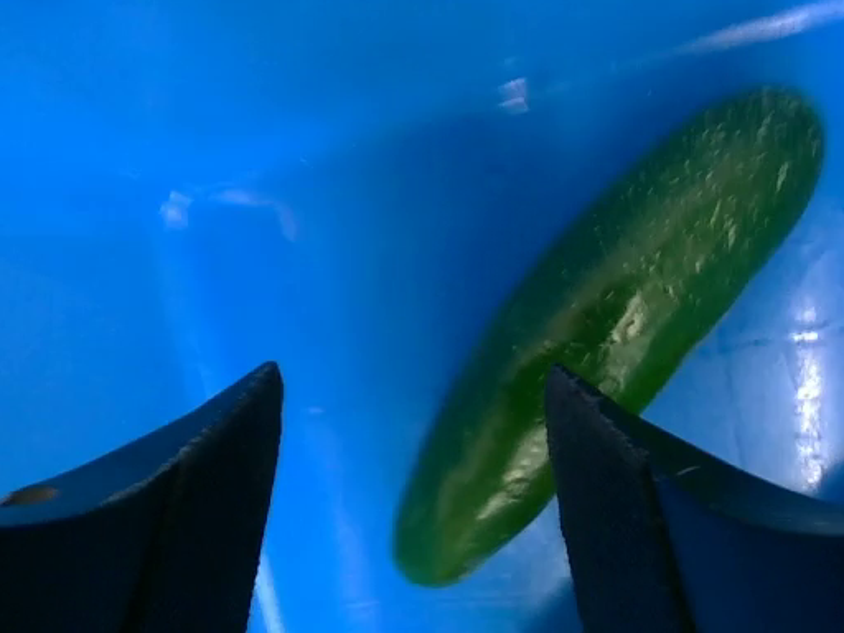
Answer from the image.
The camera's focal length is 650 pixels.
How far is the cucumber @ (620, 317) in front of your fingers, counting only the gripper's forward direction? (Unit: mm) 27 mm.
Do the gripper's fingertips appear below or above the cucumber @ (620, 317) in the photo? The gripper's fingertips appear below the cucumber @ (620, 317) in the photo.
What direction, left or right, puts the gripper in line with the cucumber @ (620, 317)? Right for the cucumber @ (620, 317).
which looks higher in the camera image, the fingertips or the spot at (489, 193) In the camera image, the spot at (489, 193) appears higher than the fingertips.
